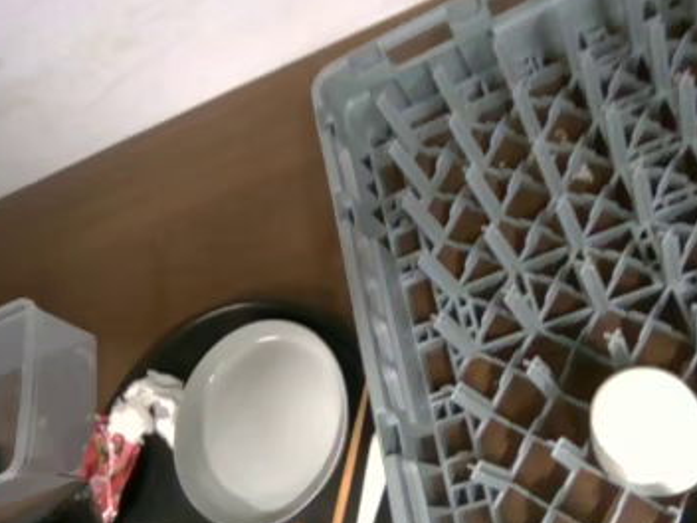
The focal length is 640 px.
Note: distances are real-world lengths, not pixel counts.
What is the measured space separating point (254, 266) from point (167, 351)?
0.13 metres

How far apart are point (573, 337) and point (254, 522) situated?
0.31 m

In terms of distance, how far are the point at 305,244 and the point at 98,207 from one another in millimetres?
341

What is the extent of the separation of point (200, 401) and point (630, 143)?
0.46 m

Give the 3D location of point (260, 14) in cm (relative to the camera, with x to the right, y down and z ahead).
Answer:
(-9.5, -26.9, 71.9)

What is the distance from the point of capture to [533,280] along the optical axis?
1.668 feet

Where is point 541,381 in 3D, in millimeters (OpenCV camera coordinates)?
(130, 80, 422)

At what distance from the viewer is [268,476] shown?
22.37 inches

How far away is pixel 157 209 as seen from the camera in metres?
0.79

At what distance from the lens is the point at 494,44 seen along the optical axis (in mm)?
578

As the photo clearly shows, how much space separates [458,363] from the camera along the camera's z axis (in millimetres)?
513

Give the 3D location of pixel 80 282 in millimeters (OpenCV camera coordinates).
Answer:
(-327, 26, 802)

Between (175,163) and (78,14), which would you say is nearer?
(78,14)

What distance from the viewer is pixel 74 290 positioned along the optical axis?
2.629 ft

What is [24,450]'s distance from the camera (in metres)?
0.60

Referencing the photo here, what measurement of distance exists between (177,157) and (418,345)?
43.7cm

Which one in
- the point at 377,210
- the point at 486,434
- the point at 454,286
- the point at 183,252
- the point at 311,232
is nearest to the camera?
the point at 486,434

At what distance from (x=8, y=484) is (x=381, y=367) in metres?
0.41

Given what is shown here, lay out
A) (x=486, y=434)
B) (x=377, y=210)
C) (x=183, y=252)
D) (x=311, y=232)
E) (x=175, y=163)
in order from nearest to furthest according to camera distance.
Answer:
(x=486, y=434)
(x=377, y=210)
(x=311, y=232)
(x=183, y=252)
(x=175, y=163)

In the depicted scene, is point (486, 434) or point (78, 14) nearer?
point (486, 434)

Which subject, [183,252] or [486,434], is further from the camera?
[183,252]

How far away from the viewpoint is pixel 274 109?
2.501 feet

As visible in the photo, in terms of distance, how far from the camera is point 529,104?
22.13 inches
